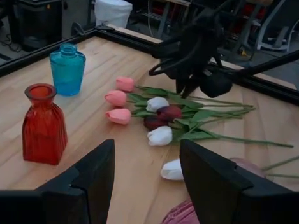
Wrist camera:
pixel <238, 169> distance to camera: 7.5 cm
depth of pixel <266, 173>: 39.1 cm
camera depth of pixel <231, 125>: 48.6 cm
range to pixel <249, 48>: 297.3 cm
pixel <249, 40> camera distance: 294.1 cm
